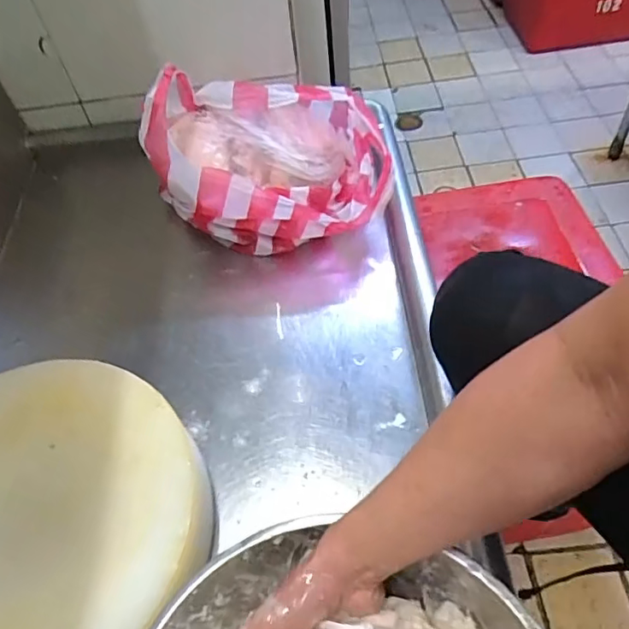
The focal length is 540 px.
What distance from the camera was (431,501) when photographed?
0.39 metres

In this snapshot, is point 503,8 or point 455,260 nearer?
point 455,260

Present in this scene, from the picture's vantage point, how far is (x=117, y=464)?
570 mm

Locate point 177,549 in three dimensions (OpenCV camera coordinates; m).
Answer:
(-0.130, 0.222, 0.507)

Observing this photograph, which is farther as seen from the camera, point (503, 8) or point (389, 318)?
point (503, 8)

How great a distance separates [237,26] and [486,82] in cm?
160.0

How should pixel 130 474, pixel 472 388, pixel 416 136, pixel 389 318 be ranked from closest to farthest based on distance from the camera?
pixel 472 388
pixel 130 474
pixel 389 318
pixel 416 136

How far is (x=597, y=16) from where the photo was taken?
2.15m

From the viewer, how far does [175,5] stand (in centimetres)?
81.8

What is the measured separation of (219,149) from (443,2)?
7.393 ft

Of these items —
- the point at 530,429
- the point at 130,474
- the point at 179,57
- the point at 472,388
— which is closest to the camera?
the point at 530,429

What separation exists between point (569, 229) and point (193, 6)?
833mm

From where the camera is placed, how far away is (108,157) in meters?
0.95

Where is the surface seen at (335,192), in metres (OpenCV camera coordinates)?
(0.031, -0.179, 0.788)

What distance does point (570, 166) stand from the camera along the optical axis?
1.98 m

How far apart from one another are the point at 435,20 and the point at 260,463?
2.42 metres

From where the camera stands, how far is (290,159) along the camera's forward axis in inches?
29.88

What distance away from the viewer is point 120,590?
19.51 inches

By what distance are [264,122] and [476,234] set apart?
55.1 cm

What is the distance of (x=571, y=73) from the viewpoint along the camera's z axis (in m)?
2.13

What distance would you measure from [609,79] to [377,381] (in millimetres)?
2044

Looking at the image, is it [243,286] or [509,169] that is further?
[509,169]

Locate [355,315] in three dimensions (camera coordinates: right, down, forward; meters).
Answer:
(0.057, 0.002, 0.738)
